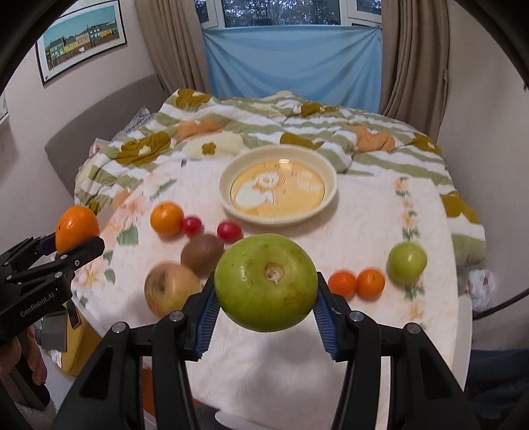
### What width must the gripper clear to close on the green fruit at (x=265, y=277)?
1.9 in

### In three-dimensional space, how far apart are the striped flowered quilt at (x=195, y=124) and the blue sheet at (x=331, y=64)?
roughly 40.1 in

